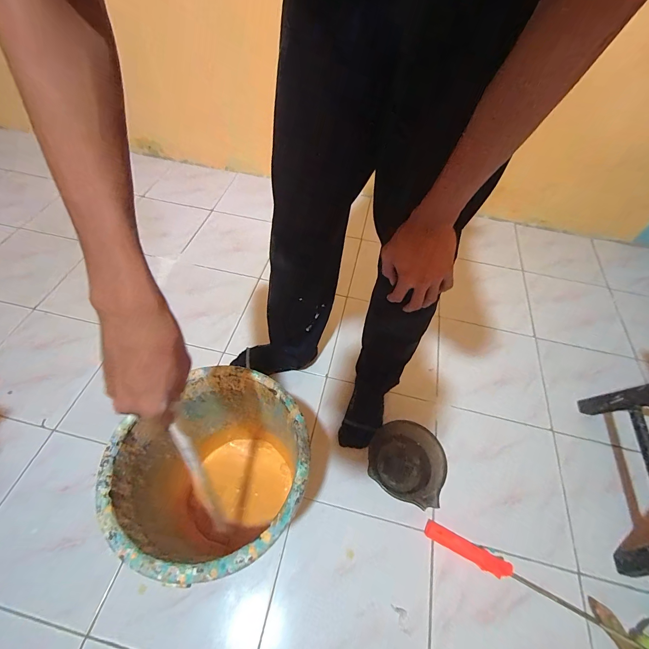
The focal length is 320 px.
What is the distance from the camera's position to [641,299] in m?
1.155

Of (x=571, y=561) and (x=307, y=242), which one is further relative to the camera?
(x=571, y=561)

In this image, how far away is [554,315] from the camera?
1110 mm

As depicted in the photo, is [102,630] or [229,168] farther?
[229,168]

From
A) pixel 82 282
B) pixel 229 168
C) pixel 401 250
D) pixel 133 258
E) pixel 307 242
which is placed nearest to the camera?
pixel 133 258

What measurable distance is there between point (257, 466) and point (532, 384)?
0.780 meters

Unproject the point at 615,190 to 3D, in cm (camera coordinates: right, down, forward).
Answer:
(101.7, -46.7, 113.1)

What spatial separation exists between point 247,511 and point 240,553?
31.4 cm

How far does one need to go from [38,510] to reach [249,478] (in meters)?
0.430

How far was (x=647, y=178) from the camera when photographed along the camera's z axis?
1.080 meters

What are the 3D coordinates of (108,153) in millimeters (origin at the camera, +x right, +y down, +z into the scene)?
(-168, -133, 252)

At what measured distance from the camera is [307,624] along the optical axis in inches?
23.41

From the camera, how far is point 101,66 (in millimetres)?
242

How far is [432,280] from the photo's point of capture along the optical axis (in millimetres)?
463

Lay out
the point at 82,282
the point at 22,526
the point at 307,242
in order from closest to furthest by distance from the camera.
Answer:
the point at 307,242 < the point at 22,526 < the point at 82,282

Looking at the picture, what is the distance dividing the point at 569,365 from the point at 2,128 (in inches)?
97.33

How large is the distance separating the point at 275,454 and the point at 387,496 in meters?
0.270

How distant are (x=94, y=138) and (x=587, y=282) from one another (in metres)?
1.504

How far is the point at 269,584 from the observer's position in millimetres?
638

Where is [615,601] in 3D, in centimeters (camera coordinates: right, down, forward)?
(56.6, 53.9, 63.0)

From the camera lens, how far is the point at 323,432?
2.647 ft

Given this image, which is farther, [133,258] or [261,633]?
[261,633]

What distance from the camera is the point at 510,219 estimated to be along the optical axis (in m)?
1.319
